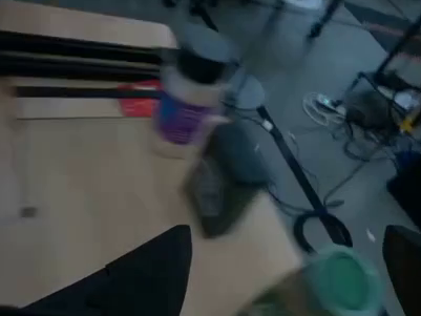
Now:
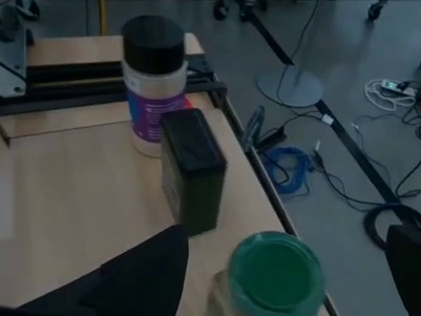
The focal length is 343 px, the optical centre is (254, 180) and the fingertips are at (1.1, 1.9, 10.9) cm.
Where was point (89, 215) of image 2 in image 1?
[111, 211]
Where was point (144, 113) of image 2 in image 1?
[176, 116]
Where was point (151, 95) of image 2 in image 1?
[191, 101]
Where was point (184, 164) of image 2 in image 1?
[241, 175]
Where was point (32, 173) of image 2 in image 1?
[46, 161]
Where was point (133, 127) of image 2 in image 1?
[156, 127]
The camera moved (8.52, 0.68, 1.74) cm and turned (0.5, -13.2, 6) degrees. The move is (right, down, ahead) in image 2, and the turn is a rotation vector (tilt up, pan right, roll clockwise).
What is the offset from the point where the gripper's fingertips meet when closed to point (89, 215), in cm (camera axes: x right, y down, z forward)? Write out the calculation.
In image 1: (111, 211)
Lens distortion: small
With the camera's turn undone = (111, 211) rotated by (-0.5, 13.2, -6) degrees = (201, 222)
Parallax in x = 201 - 89 = 112 px
Pixels from centre = 201 - 254 = -53 px
Depth = (focal length · move right - pixels from centre · move ahead) / parallax = (343 · 8.52 - (-53) · 1.74) / 112 = (2922.36 - (-92.22)) / 112 = 3014.58 / 112 = 26.9 cm
Right of the camera = (x - centre x) · depth / focal length = (89 - 254) · 26.9 / 343 = -12.9 cm
Down from the camera = (y - centre y) · depth / focal length = (215 - 180) · 26.9 / 343 = 2.7 cm
From the fingertips = (right, down, depth) - fingertips = (-12.9, 2.7, 26.9) - (1.1, 1.9, 10.9) = (-14.0, 0.8, 16.0) cm
Between the fingers? no
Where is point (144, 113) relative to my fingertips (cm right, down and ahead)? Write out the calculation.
In image 1: (176, 116)
Lens distortion: small
With the camera's turn undone = (176, 116) rotated by (-0.5, 13.2, -6) degrees = (250, 125)
Parallax in x = 250 - 144 = 106 px
Pixels from centre = 250 - 254 = -4 px
Depth = (focal length · move right - pixels from centre · move ahead) / parallax = (343 · 8.52 - (-4) · 1.74) / 106 = (2922.36 - (-6.96)) / 106 = 2929.32 / 106 = 27.6 cm
Right of the camera = (x - centre x) · depth / focal length = (144 - 254) · 27.6 / 343 = -8.9 cm
Down from the camera = (y - centre y) · depth / focal length = (113 - 180) · 27.6 / 343 = -5.4 cm
From the fingertips = (right, down, depth) - fingertips = (-8.9, -5.4, 27.6) - (1.1, 1.9, 10.9) = (-10.0, -7.3, 16.7) cm
Between the fingers? no
